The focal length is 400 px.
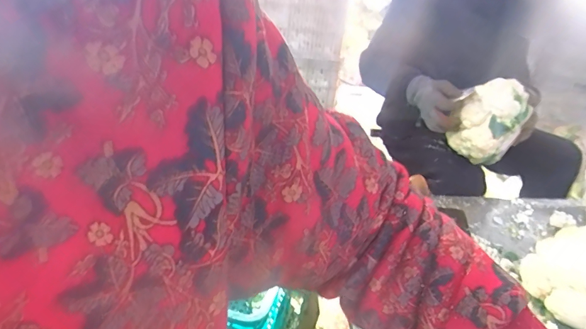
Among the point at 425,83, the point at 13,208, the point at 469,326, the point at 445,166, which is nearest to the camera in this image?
the point at 13,208

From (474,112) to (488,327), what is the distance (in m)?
0.737

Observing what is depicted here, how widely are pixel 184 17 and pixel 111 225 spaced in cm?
8.0

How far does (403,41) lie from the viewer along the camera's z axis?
3.624ft

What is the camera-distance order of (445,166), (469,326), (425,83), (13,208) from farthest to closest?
(445,166) > (425,83) > (469,326) > (13,208)

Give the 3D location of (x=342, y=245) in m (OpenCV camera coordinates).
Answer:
(0.034, 0.055, 0.271)

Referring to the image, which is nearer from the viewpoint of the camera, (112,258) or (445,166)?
(112,258)

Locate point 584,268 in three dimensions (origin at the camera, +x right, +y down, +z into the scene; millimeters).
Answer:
(422, 150, 567)

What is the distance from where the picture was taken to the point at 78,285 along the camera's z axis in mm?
150

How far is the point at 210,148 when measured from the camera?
0.502ft

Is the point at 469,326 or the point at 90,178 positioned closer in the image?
the point at 90,178

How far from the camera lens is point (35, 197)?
0.140 meters

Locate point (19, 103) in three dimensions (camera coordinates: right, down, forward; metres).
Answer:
(-0.089, -0.020, 0.132)

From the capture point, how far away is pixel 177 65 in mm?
144

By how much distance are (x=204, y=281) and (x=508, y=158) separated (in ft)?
3.958

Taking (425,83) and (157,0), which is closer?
(157,0)

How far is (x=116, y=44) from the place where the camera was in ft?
0.439

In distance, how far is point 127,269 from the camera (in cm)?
15.4

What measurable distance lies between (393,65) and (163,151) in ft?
3.260

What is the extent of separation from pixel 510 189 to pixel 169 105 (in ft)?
5.651

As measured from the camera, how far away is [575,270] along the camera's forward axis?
1.875 feet

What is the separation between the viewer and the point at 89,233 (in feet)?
0.491

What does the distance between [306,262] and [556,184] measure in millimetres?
1181
